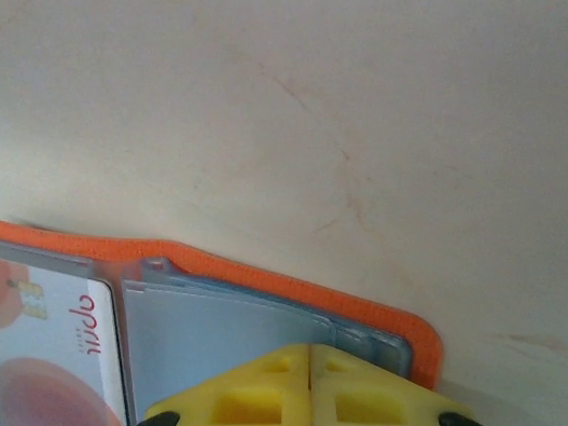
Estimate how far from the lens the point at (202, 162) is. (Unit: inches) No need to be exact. Estimated at 4 inches.
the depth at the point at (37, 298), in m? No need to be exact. Estimated at 0.12 metres.
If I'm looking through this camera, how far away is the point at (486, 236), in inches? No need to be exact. 3 inches, roughly.
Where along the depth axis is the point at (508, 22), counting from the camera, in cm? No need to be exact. Estimated at 6 centimetres.
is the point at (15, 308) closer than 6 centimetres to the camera no
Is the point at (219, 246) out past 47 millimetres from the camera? yes
